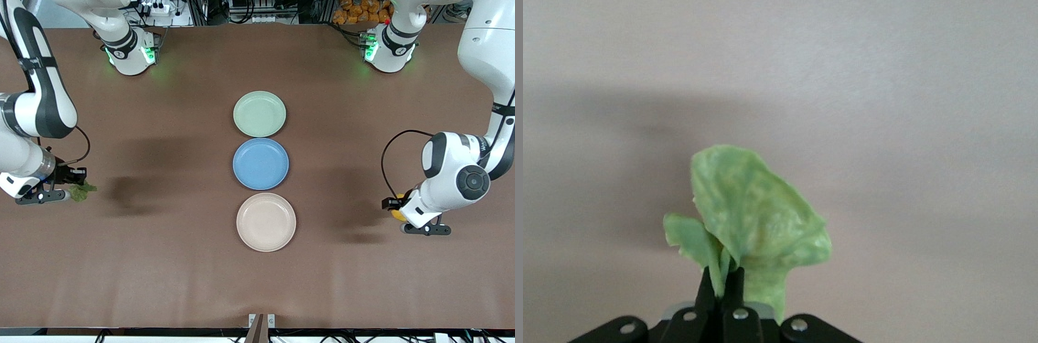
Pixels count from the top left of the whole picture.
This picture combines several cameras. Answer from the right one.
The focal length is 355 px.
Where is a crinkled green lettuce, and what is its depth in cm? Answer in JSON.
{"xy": [755, 218], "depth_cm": 15.0}
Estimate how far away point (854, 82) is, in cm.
29.3
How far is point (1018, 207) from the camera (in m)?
0.312
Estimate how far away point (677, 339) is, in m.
0.103
